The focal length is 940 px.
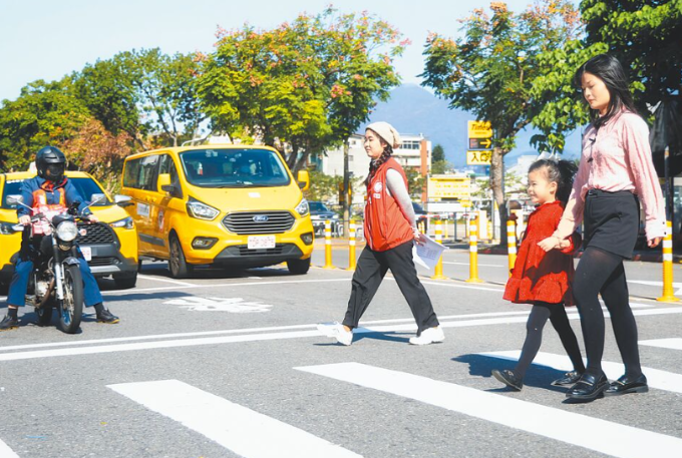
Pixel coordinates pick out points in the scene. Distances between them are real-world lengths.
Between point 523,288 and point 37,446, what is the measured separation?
2739 millimetres

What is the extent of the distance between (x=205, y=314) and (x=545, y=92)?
14.8 meters

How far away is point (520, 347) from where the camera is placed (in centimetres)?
733

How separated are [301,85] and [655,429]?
97.1 feet

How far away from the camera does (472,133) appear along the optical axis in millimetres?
31495

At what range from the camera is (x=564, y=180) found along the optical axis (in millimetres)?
5488

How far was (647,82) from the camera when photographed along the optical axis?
2212cm

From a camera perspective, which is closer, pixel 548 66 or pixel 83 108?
pixel 548 66

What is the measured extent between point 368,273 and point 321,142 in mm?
27579

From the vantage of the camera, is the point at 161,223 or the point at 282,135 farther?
the point at 282,135

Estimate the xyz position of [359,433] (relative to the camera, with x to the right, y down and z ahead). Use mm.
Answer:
(89, 985, 4529)

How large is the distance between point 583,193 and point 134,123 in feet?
170

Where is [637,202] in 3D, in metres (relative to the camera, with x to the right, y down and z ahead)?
(1.61, -0.14, 5.10)

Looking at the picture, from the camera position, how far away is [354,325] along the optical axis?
24.4 feet

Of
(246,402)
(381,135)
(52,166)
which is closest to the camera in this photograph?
(246,402)

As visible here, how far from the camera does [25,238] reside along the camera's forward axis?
8797 millimetres

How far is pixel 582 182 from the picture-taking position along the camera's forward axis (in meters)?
5.28

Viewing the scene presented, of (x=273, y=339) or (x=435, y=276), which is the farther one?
(x=435, y=276)

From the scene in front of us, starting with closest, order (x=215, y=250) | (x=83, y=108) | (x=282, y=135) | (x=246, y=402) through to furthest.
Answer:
(x=246, y=402) → (x=215, y=250) → (x=282, y=135) → (x=83, y=108)

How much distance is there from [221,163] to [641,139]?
37.2 feet

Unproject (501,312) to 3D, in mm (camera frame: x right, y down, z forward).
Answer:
(1695, 876, 9908)

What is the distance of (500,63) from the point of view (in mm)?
26368

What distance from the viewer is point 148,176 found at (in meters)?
16.8
